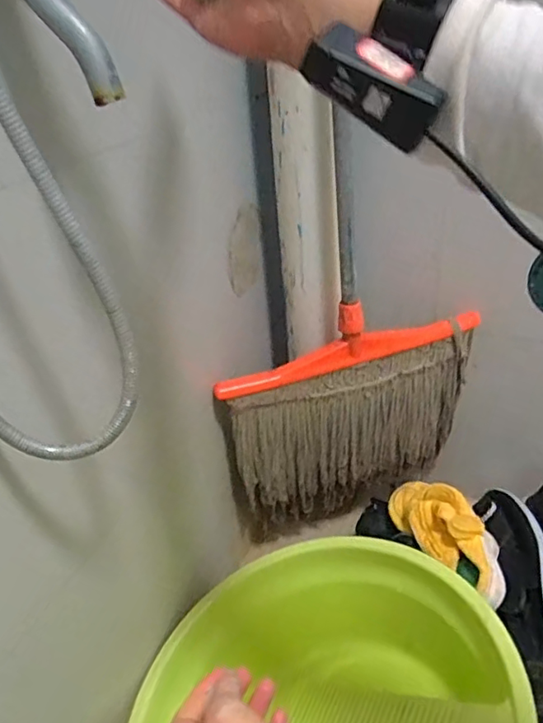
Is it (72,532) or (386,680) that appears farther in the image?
(386,680)

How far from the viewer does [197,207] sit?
2.599 ft

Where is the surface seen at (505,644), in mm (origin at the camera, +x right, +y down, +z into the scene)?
(278, 336, 670)

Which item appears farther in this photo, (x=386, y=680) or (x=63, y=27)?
(x=386, y=680)

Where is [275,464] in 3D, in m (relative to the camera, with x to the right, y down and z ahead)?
(0.008, 0.174, 0.959)

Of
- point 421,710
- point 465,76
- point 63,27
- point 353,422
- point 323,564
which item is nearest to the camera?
point 465,76

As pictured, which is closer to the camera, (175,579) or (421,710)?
(421,710)

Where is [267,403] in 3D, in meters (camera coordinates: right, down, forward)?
(-0.006, 0.065, 0.886)

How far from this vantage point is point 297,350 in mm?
978

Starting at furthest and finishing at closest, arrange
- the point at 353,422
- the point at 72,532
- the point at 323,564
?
the point at 353,422
the point at 323,564
the point at 72,532

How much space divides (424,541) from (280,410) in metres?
0.302

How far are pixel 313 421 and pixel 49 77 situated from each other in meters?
0.616

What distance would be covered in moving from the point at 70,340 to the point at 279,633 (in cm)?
59.5

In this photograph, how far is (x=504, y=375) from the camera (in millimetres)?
1005

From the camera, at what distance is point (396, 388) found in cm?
95.4

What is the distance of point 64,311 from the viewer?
1.856ft

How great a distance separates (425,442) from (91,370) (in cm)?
67.2

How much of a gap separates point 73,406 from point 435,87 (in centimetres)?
45.9

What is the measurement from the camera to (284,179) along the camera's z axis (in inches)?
32.80

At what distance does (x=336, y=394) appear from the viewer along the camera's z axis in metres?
0.919

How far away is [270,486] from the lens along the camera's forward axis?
0.978 m

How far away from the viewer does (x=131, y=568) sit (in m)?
0.721

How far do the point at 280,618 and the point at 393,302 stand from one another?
55.2 centimetres
